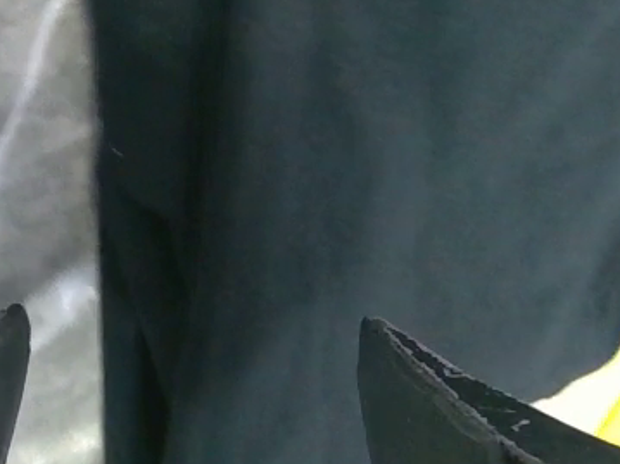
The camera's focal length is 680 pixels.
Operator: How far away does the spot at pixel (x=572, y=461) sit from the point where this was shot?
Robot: 78 mm
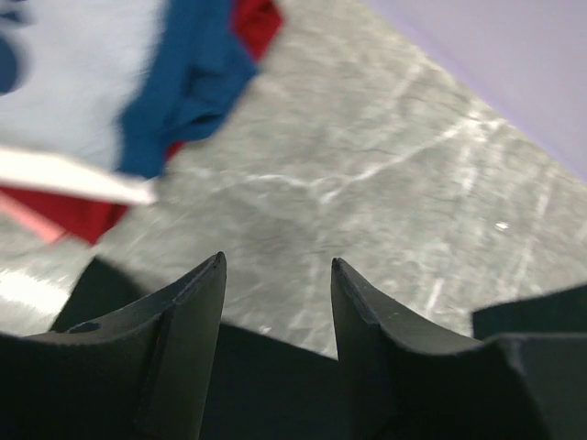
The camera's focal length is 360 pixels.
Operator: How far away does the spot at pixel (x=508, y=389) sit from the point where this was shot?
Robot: 33 mm
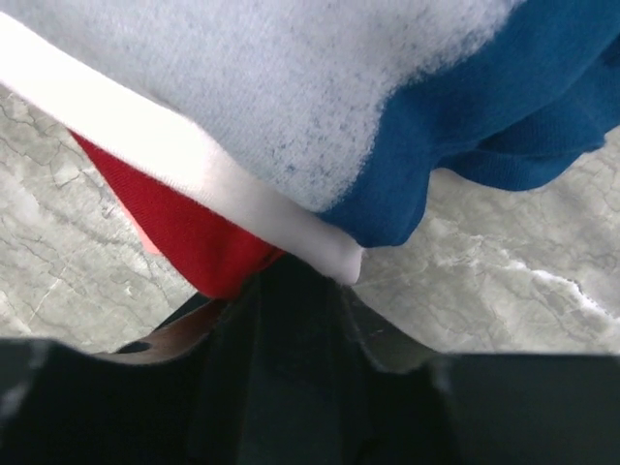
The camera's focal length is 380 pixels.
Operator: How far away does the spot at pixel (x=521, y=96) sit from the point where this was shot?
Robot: 64 mm
